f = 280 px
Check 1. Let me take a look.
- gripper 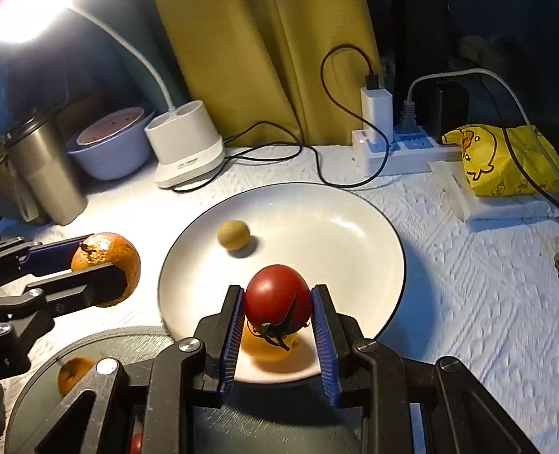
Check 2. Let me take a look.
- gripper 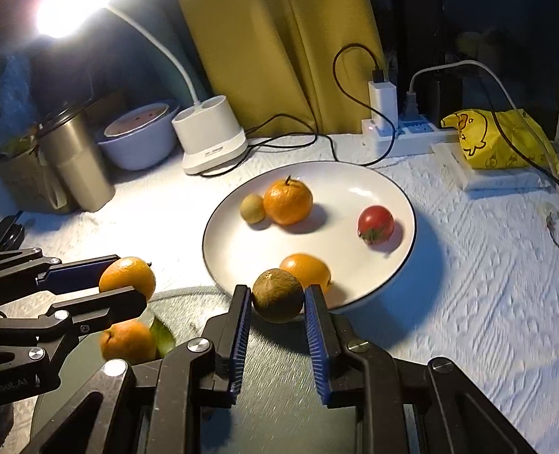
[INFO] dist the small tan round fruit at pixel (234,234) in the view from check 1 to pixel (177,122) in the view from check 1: 0.204 m
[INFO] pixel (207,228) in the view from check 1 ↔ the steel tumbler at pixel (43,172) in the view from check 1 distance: 0.258 m
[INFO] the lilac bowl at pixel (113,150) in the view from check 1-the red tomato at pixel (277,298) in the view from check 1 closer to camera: The red tomato
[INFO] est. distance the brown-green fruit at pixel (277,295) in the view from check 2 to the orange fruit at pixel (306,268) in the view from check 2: 0.070 m
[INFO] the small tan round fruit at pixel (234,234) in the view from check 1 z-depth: 0.227 m
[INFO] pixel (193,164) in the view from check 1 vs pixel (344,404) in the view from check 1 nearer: Pixel (344,404) in the view from check 1
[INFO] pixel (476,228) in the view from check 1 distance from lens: 0.209 m
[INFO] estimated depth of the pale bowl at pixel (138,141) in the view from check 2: 0.366 m
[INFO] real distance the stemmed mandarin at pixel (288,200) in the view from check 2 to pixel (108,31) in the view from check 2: 0.482 m
